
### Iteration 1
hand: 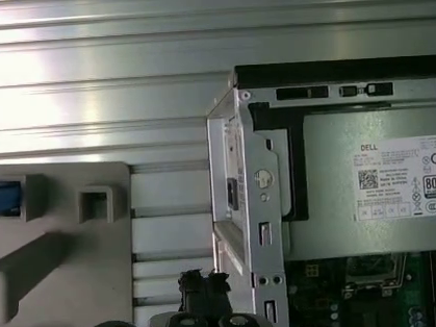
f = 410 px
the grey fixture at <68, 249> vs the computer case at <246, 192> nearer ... The computer case.
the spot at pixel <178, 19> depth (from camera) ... 36.7 centimetres.

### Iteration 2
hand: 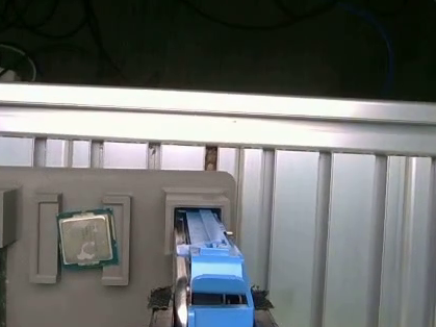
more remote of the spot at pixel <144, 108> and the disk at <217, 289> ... The spot at pixel <144, 108>.
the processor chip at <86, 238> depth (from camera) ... 26.0 centimetres.
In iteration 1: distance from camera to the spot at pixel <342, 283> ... 36.5 centimetres.
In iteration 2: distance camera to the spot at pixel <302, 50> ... 109.6 centimetres.

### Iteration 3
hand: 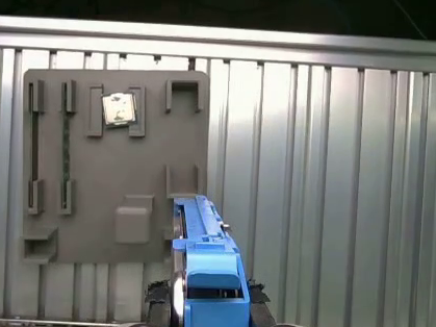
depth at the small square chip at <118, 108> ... 43.5 centimetres.
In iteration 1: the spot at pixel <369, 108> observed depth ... 22.2 centimetres.

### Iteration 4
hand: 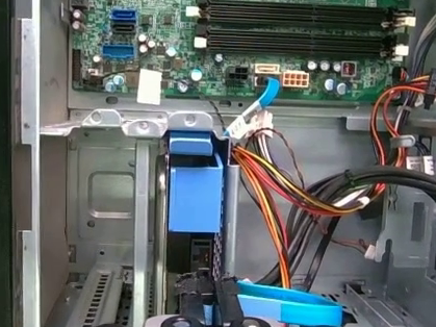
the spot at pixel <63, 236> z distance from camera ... 30.1 centimetres.
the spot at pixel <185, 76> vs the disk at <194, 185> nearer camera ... The disk at <194, 185>.
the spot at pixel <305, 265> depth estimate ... 34.8 centimetres.
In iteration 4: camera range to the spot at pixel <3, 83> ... 13.7 centimetres.
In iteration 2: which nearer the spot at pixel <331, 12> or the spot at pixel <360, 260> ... The spot at pixel <360, 260>.

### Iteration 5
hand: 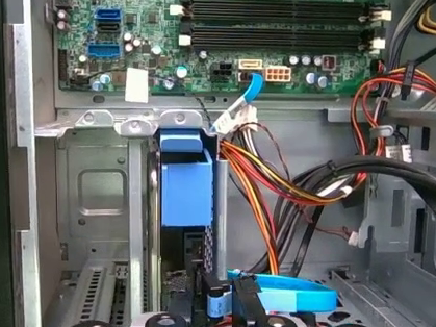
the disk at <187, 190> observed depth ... 17.5 centimetres.
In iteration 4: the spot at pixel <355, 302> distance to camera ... 33.4 centimetres.
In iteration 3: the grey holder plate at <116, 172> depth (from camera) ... 45.1 centimetres.
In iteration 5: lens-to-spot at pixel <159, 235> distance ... 18.1 centimetres.
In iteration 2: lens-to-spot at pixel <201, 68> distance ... 107.1 centimetres.
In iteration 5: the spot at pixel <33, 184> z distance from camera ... 15.5 centimetres.
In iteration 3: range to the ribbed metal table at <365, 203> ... 50.0 centimetres.
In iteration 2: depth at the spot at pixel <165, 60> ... 106.1 centimetres.
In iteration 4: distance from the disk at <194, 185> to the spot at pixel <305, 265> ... 21.0 centimetres.
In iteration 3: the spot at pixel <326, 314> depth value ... 50.1 centimetres.
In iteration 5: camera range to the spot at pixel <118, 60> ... 29.8 centimetres.
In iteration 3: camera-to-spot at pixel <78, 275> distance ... 46.3 centimetres.
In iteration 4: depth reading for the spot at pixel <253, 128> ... 31.0 centimetres.
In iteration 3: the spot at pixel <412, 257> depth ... 51.1 centimetres.
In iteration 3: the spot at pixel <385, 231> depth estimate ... 50.5 centimetres.
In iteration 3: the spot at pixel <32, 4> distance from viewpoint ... 119.5 centimetres.
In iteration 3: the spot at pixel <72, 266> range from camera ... 45.9 centimetres.
